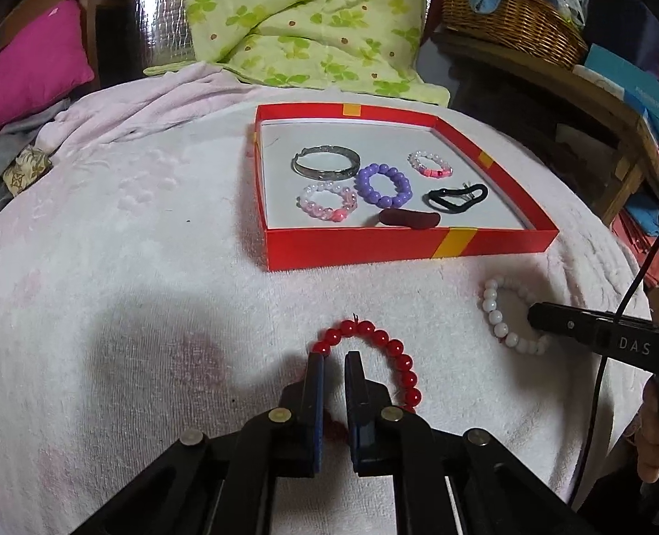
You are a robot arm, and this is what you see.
Input: Compare the depth of pixel (357,235) and pixel (150,428); which is closer to the camera?
Output: Pixel (150,428)
Input: Can you see whether pixel (221,200) or the red tray seen at (411,243) is farther from the camera?
Output: Pixel (221,200)
Input: What's the range from the camera to pixel (239,205)? No need to be exact.
Output: 218 mm
Input: Pixel (552,166) or pixel (124,343), which one's closer?
Output: Pixel (124,343)
Input: What depth does the camera see pixel (113,305) at? No need to be exact.
Output: 139 mm
Input: what's the real distance the red tray seen at (411,243) to pixel (552,166)
No need to be exact.
Output: 904 mm
Input: How far is it from pixel (239,205) over to pixel (150,428)? No need to be exact.
Output: 174 mm
